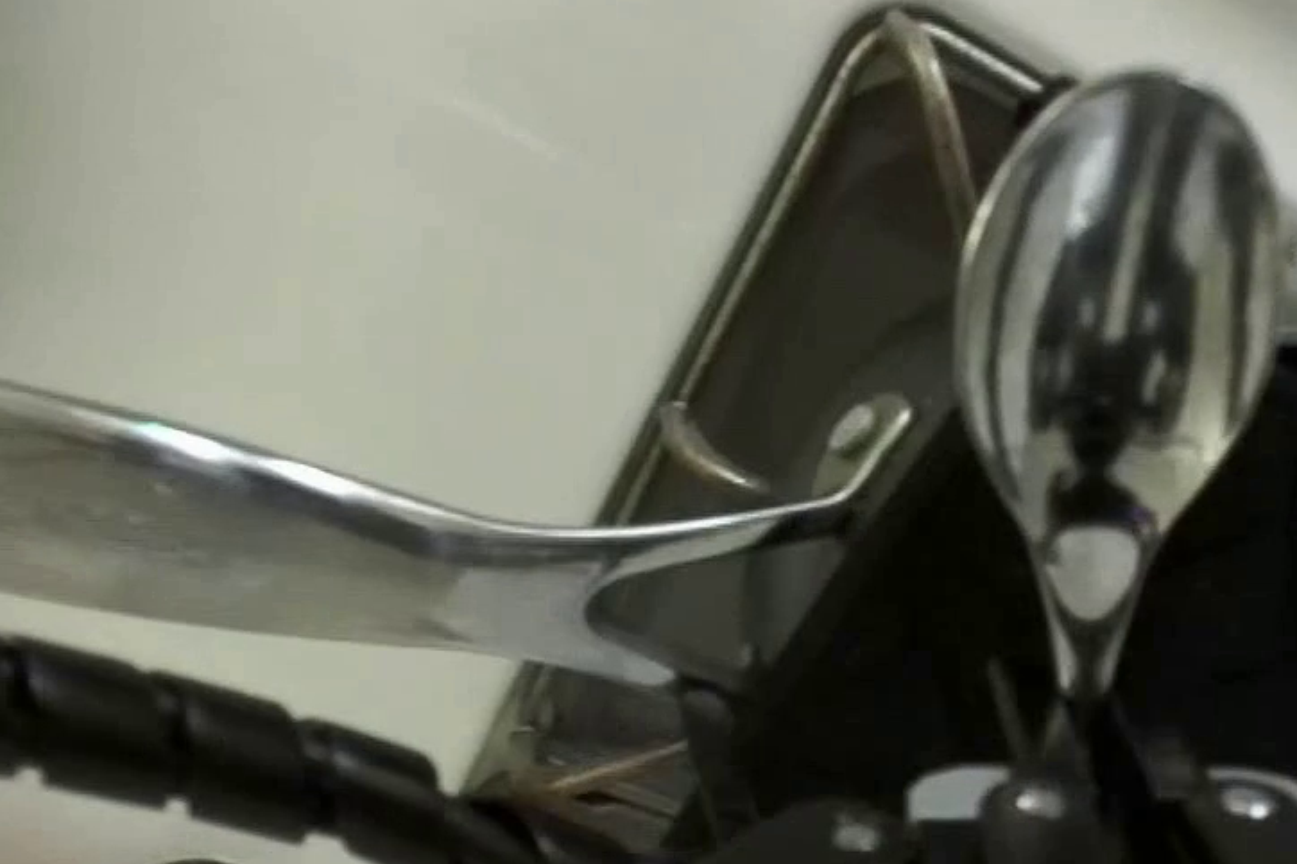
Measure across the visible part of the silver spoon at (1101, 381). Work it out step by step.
Actual size ≈ 3.4 cm
Edges: (955, 321), (1236, 438)
Apparent size = √((1236 − 955)² + (438 − 321)²) = 304 px
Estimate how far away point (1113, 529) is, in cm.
14.8
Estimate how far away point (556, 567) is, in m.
0.198
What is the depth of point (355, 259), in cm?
30.1
